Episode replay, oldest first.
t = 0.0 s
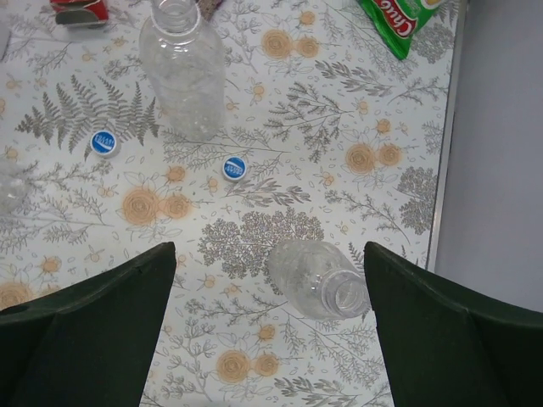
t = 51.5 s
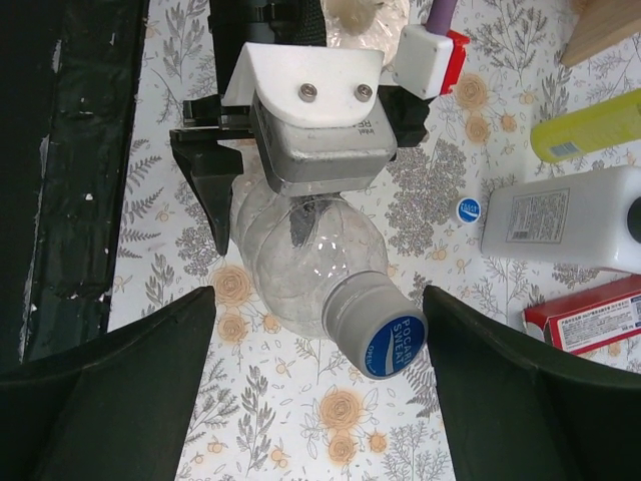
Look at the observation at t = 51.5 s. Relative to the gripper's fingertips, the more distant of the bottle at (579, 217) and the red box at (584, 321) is the red box.
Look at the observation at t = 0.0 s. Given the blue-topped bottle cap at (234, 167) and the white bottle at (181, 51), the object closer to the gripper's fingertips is the white bottle.
